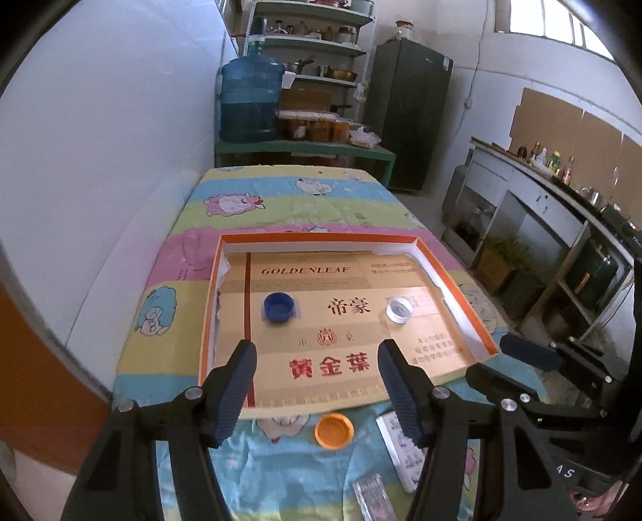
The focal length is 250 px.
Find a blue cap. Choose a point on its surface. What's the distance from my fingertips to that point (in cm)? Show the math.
Where the fingertips would meet: at (317, 344), depth: about 13.1 cm
Blue cap: at (277, 304), depth: about 25.0 cm
Forward = object depth - fingertip depth = 25.0 - 13.1 = 11.9 cm
Right of the fingertips: about -4.1 cm
Down from the fingertips: about -0.9 cm
Straight-line distance = sqrt(forward^2 + right^2 + down^2) = sqrt(11.9^2 + (-4.1)^2 + (-0.9)^2) = 12.6 cm
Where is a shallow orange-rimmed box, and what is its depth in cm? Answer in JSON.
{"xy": [317, 360], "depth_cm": 22.2}
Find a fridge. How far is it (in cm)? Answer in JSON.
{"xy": [395, 78], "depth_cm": 139.2}
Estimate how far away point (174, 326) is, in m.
0.23
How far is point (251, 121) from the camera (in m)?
0.83
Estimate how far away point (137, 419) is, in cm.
5.5
